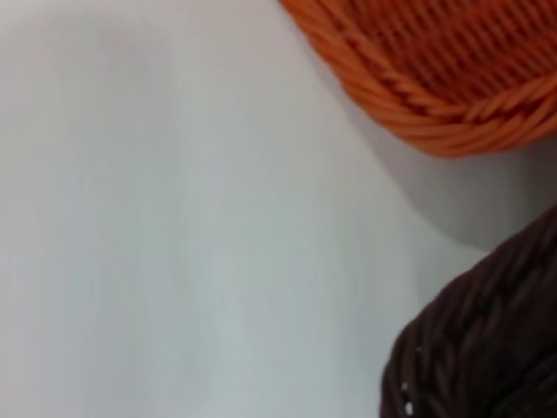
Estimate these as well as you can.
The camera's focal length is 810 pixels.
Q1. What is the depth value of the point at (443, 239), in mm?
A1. roughly 305 millimetres

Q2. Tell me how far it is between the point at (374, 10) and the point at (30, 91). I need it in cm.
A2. roughly 13.7 centimetres

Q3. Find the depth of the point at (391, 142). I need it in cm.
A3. roughly 31.6 centimetres

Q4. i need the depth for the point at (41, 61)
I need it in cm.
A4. roughly 32.7 centimetres

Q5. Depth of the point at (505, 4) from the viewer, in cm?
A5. roughly 31.9 centimetres

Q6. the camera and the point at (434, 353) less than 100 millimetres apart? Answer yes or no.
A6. no

